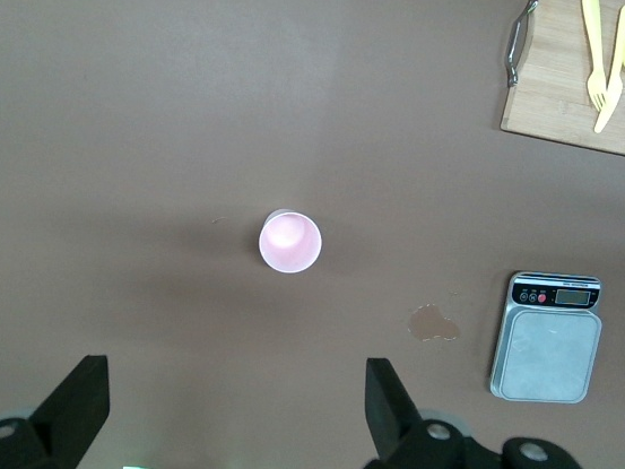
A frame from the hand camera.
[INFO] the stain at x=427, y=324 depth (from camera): 26.2 in
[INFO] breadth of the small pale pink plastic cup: 3.3 in
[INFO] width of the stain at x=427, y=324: 1.9 in
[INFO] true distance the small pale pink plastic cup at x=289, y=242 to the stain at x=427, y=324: 10.1 in
